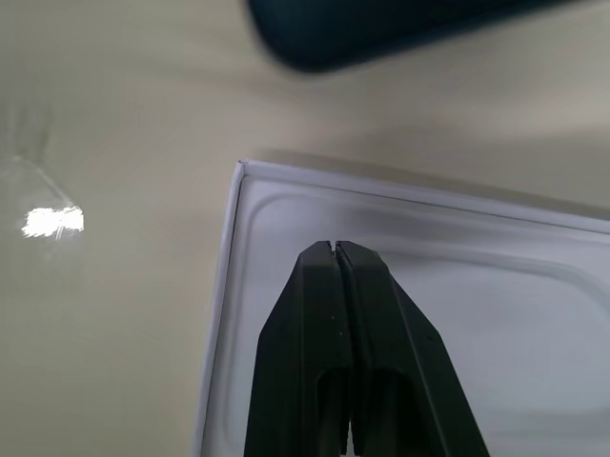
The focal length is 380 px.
Estimate the true distance between the point at (52, 127) and the point at (259, 20). Round it. Say it as you would aloud.
Answer:
Nine centimetres.
Estimate the true distance between the point at (213, 414) and the point at (361, 140). Round it. Say it as you would aloud.
Answer:
Eleven centimetres.
Estimate the true distance between the point at (215, 431) and the point at (261, 247). Round it. Say it as you would aloud.
Answer:
Six centimetres.
Taking the point at (213, 414) as the reference, how far behind it is the point at (355, 197) in depth? Round it. Say it as you would aloud.
Answer:
Two centimetres.
Is the point at (215, 431) nearer the camera than the point at (52, 127), or is it the reverse?
Answer:
The point at (215, 431).
What distance separates the point at (261, 247) from the camera? Round it. Say it as you would aloud.
Answer:
Twelve centimetres.
